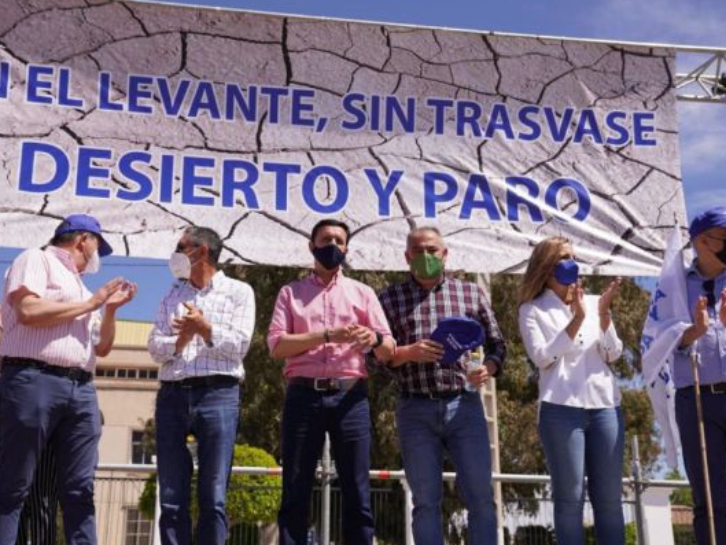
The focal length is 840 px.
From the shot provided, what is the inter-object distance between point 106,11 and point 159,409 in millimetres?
3211

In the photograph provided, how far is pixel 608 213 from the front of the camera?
19.6 feet

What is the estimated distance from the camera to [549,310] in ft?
13.2

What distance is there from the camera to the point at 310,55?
591 centimetres

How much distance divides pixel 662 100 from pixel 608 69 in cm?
47

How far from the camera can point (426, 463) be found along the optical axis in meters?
3.70

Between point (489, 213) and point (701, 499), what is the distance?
2.66 metres

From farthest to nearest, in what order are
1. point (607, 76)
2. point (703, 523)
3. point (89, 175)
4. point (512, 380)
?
point (512, 380) → point (607, 76) → point (89, 175) → point (703, 523)

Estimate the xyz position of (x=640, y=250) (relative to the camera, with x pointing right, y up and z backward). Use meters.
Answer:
(1.96, 0.15, -5.97)

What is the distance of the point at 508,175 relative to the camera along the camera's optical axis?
19.5 ft

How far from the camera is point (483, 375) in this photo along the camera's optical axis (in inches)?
151

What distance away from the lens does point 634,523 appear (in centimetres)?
612

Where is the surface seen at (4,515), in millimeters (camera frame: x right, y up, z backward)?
(-1446, -981, -3336)

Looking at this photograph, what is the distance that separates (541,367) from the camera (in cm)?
391

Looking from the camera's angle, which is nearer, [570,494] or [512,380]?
[570,494]

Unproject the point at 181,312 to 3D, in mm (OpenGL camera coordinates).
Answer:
(-846, -186, -3885)

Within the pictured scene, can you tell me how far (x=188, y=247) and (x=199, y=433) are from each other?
2.92 feet

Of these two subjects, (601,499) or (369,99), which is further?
(369,99)

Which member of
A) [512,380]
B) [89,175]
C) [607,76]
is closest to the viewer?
[89,175]

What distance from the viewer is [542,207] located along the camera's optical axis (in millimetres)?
5889

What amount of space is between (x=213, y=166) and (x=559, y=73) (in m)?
2.67

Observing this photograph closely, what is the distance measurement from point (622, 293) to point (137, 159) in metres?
12.2

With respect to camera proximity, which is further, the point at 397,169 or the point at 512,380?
the point at 512,380
